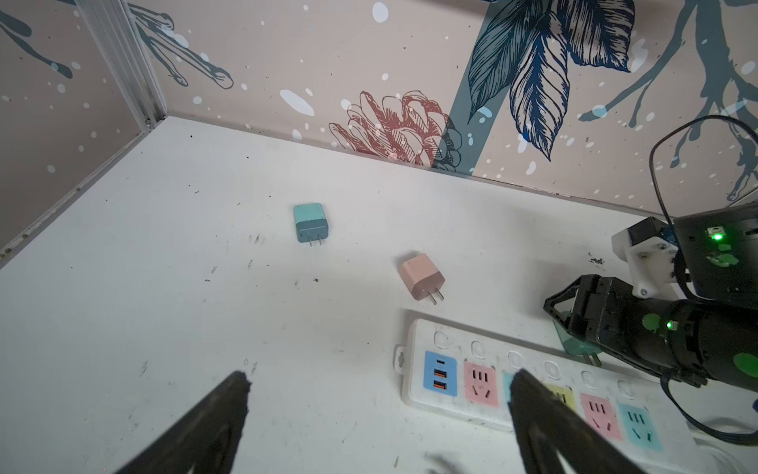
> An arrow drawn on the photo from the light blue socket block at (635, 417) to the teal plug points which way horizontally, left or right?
left
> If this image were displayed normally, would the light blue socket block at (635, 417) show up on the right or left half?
right
